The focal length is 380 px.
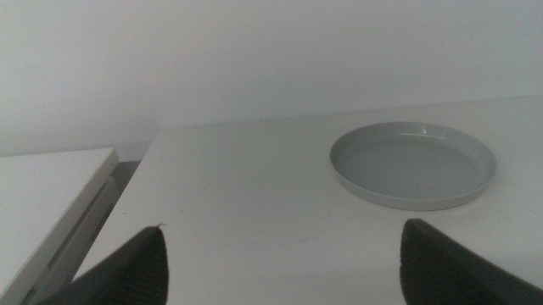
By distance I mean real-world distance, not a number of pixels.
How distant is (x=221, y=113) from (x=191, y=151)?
99 mm

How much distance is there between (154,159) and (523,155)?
49.6 cm

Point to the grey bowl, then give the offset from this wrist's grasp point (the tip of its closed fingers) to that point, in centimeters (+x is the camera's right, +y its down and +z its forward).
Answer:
[414,165], offset (17.6, -1.5, 36.5)

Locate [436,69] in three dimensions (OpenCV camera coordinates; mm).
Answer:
(264, -132, 615)

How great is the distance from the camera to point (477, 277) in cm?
8.2

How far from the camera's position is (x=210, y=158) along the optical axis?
1.829 feet

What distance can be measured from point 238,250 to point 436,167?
265 mm

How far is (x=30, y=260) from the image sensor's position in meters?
0.398

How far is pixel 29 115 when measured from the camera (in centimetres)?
65.2

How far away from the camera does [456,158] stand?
0.490 metres

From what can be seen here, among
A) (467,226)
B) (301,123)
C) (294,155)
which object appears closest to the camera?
(467,226)

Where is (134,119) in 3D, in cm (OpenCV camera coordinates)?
(-23.2, -5.7, 65.6)

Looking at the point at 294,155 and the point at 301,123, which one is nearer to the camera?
the point at 294,155

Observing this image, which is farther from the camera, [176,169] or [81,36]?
[81,36]

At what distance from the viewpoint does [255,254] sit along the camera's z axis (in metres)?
0.378

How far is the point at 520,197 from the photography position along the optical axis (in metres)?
0.410

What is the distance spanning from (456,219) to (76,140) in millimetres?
606

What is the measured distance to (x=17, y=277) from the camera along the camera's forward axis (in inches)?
14.81
